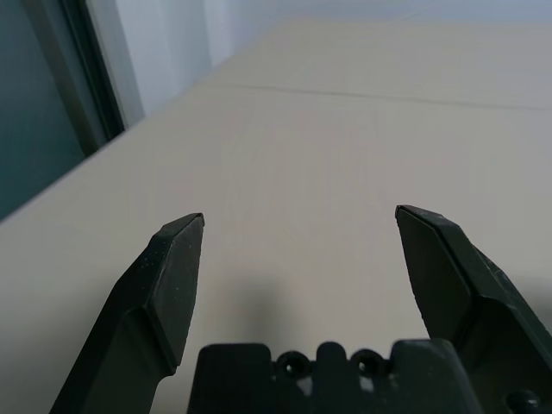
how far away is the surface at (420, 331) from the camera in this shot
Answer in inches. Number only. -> 7
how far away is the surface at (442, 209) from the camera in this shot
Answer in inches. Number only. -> 10
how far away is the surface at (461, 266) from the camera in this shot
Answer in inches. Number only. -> 3
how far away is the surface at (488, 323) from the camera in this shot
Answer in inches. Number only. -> 3
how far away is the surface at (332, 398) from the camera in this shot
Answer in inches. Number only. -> 2
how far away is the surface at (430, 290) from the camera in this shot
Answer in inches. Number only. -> 4
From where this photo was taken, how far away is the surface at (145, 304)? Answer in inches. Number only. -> 3
